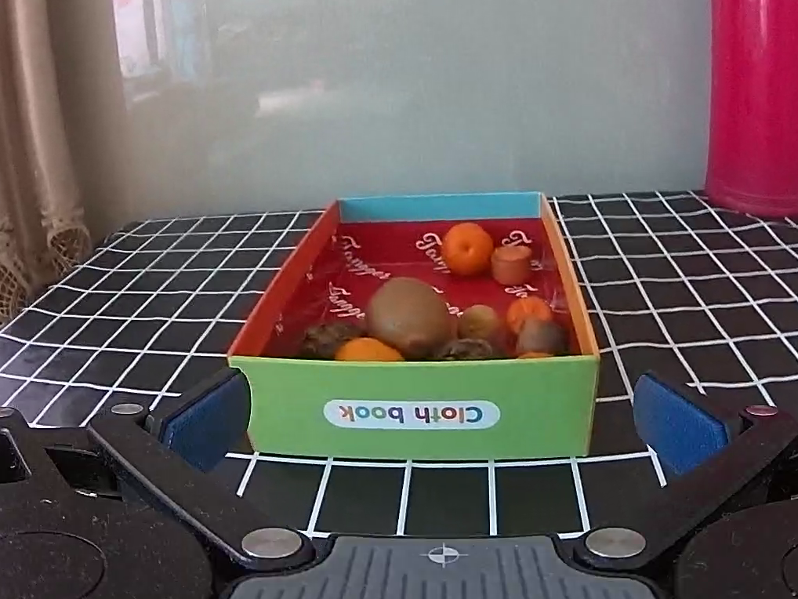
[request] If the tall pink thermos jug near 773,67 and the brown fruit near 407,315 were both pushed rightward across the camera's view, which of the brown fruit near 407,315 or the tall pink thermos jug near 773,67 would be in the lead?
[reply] the tall pink thermos jug
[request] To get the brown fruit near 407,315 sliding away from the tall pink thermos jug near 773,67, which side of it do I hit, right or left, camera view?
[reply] right
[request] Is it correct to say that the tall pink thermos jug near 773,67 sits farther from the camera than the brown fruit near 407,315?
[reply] yes
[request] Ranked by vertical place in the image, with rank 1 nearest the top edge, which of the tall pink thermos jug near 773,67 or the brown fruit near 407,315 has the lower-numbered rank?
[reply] the tall pink thermos jug
